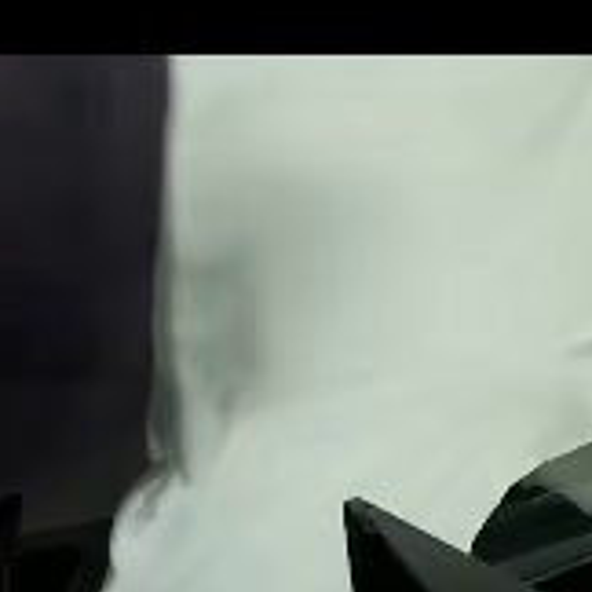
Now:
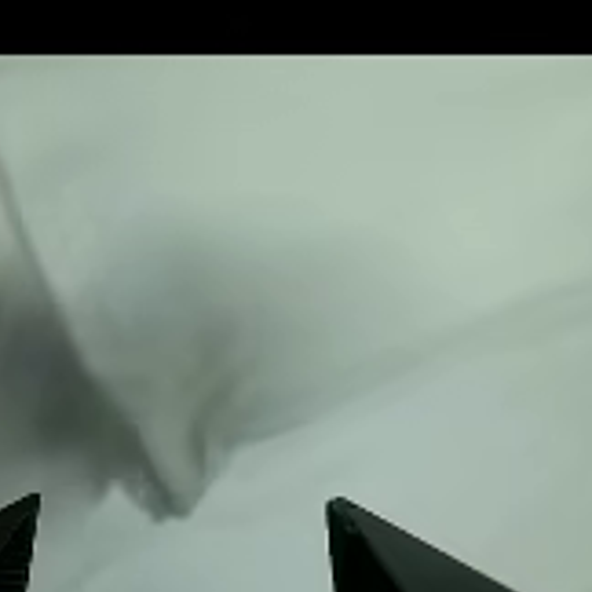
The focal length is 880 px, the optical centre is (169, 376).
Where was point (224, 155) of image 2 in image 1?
out of view
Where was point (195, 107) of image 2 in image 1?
out of view
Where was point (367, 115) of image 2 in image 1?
out of view
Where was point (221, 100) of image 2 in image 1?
out of view
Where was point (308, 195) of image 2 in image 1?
out of view
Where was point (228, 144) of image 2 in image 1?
out of view
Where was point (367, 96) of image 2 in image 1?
out of view
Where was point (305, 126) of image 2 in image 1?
out of view
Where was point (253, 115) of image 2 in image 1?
out of view
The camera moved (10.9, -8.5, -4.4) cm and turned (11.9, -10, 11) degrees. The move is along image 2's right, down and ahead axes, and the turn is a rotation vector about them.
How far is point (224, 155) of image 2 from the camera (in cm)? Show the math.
Same point in image 1: out of view, so can't triangulate
Depth by eye ~ 20.0 cm
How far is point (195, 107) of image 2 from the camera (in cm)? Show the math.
Same point in image 1: out of view, so can't triangulate
Depth by eye ~ 19.0 cm
